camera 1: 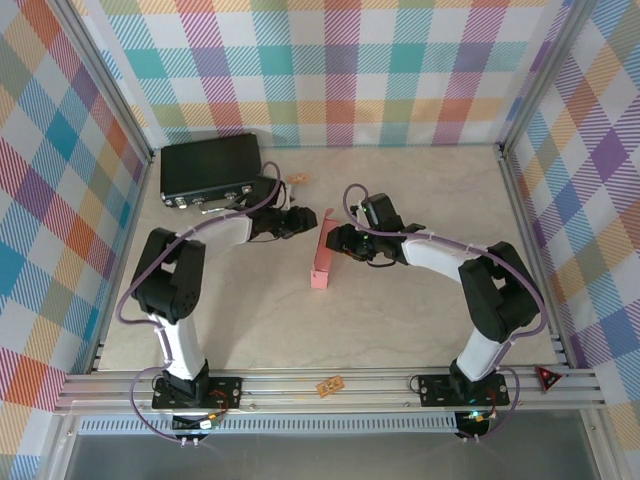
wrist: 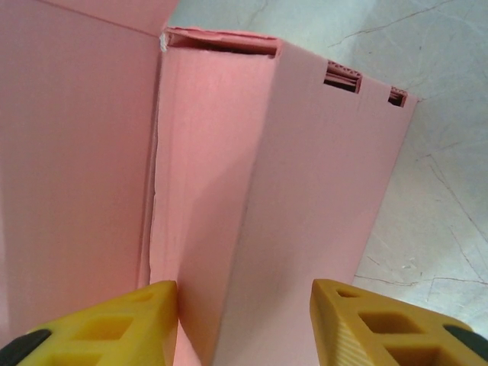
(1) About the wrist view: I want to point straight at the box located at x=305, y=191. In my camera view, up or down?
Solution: up
